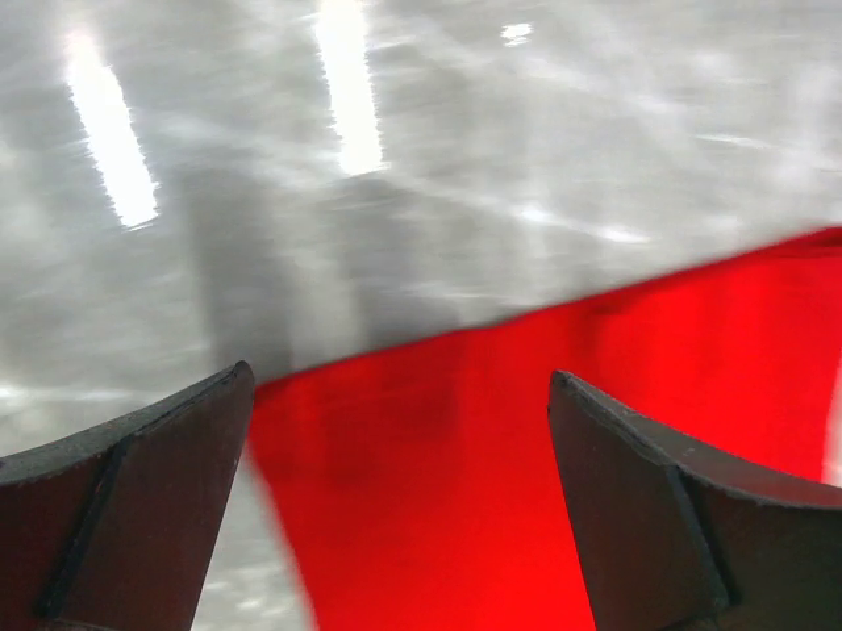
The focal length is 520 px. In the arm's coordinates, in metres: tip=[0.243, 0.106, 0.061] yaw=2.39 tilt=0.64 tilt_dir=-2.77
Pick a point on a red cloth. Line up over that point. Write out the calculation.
Red cloth: at (404, 459)
Going straight down, the gripper lands at: (361, 323)
Error right in the picture ≈ 0.017 m
Error up in the picture ≈ -0.064 m
Picture right, in the arm's axes = (cos(yaw), sin(yaw)) = (cos(2.39), sin(2.39)) = (-0.731, 0.683)
Picture up, in the arm's axes = (-sin(yaw), cos(yaw)) = (-0.683, -0.731)
Move = error right × picture right + error up × picture up = 0.017 × (-0.731, 0.683) + (-0.064) × (-0.683, -0.731) = (0.031, 0.058) m
New position = tip + move = (0.243, 0.106) + (0.031, 0.058) = (0.274, 0.164) m
Distance to move = √(0.031² + 0.058²) = 0.066 m
Lined up to begin with (within 0.02 m)? 0.066 ≥ 0.02, so no
